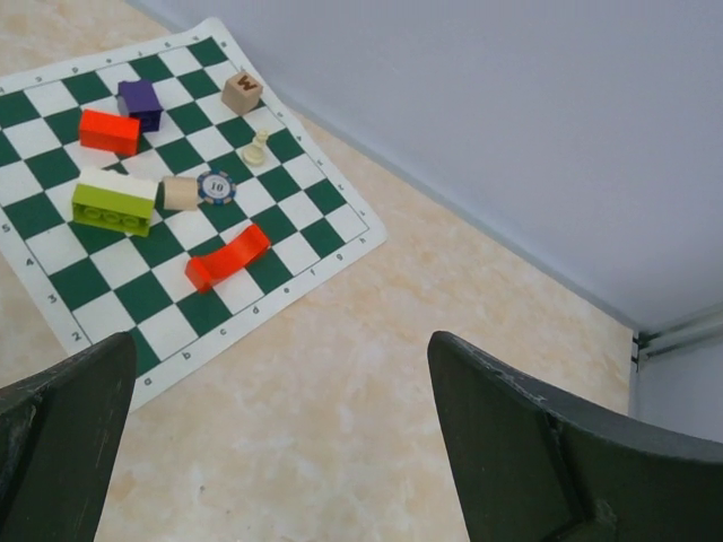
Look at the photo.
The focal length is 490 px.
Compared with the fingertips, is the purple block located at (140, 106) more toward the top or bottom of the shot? The purple block located at (140, 106) is nearer the top of the shot than the fingertips.
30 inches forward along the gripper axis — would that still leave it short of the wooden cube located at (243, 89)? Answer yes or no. No
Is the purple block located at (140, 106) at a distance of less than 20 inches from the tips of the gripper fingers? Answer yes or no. Yes
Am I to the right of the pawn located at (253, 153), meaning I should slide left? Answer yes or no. Yes
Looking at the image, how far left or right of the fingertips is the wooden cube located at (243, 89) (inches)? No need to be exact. Close to 2 inches to the left.
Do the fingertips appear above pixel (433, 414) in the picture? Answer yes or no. Yes.
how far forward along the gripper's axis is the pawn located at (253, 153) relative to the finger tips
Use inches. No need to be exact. 14 inches ahead.
